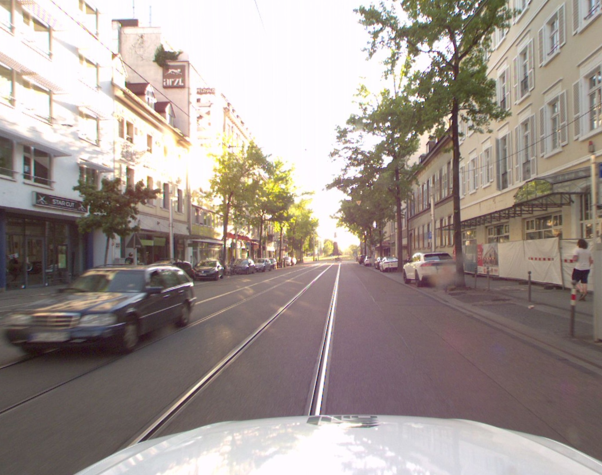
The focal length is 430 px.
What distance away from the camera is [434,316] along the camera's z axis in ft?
34.1

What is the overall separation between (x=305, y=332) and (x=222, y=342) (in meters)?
1.70

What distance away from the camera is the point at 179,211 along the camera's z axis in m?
38.8

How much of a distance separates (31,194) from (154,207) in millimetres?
12805

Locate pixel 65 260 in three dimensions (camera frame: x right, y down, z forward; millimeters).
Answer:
(-14063, 1421, 27355)

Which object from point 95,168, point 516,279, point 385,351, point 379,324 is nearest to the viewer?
point 385,351

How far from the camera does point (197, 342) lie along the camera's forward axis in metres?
7.80

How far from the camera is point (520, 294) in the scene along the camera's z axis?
14767mm

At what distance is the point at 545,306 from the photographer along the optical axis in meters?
11.5

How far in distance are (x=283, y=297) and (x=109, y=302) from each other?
882 centimetres

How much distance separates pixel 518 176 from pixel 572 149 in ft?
16.9

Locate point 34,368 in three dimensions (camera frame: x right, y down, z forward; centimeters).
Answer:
(-374, 184, 641)

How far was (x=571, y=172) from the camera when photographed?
13.8 m

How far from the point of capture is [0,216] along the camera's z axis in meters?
19.7

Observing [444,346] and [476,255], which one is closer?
[444,346]

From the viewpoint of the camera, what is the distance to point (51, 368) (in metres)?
6.45

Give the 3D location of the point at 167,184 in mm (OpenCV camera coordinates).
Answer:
(-10501, -4207, 35873)

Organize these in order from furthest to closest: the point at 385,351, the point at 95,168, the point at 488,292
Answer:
1. the point at 95,168
2. the point at 488,292
3. the point at 385,351

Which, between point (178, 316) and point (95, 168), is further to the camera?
point (95, 168)

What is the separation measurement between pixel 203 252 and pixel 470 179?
1064 inches

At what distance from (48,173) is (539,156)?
913 inches

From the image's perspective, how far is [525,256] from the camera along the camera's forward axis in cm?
1875

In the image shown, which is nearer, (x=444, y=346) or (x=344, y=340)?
(x=444, y=346)
